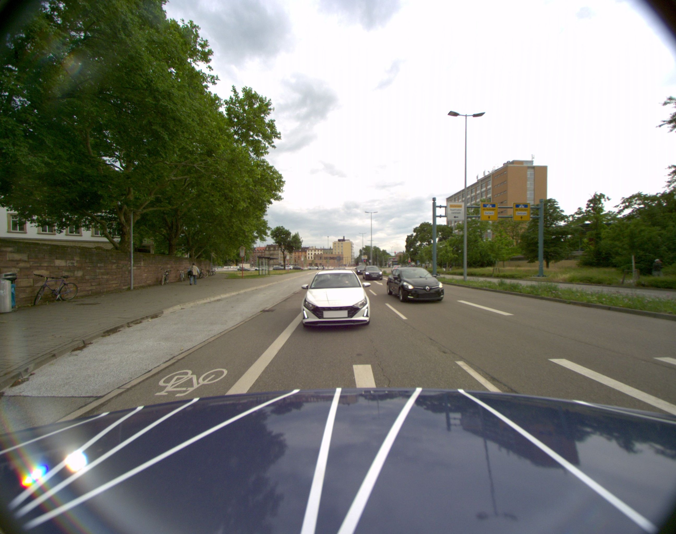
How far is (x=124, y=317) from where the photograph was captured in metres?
7.39

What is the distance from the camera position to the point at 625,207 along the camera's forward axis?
96.2 feet

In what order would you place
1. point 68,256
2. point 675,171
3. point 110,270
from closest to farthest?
point 68,256 < point 110,270 < point 675,171

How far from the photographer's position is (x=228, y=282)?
2145cm

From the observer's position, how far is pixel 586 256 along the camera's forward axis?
39252 millimetres

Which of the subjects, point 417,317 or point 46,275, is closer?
point 417,317

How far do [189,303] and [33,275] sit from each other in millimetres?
5006

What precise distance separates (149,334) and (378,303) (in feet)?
26.1

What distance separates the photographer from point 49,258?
29.9 ft

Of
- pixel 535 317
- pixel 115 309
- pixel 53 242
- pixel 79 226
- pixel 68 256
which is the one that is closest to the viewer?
pixel 535 317

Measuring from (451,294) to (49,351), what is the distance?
1414 cm

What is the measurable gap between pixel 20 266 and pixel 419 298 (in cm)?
1416

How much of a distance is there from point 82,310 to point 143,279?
776 centimetres

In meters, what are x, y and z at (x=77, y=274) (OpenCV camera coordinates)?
(-11.30, 0.22, 10.23)

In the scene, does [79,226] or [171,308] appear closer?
[171,308]

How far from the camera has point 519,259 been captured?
52.8 meters

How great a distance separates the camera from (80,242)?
40005mm

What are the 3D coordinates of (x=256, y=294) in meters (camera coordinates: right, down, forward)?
(-5.19, 1.54, 14.85)

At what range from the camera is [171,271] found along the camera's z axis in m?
19.2

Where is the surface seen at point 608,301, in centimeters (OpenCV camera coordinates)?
(872, 101, 769)

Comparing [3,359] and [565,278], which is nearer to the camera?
[3,359]

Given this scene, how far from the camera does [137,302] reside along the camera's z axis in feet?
32.7

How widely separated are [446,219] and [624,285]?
12449mm
